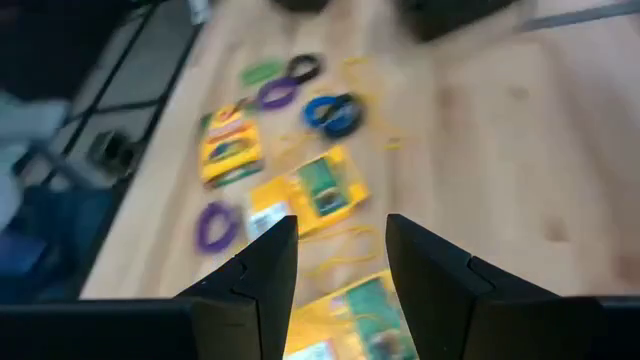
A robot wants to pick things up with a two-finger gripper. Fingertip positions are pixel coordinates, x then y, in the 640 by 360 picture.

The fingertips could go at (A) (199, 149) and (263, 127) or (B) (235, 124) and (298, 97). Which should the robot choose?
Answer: A

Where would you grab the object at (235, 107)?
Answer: [[198, 152], [264, 122]]

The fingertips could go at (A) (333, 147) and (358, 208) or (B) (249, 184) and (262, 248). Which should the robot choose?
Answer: B

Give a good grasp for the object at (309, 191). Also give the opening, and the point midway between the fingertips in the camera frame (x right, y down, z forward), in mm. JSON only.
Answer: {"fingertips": [[268, 178], [281, 231]], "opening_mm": 65, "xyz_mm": [-44, 25, 327]}

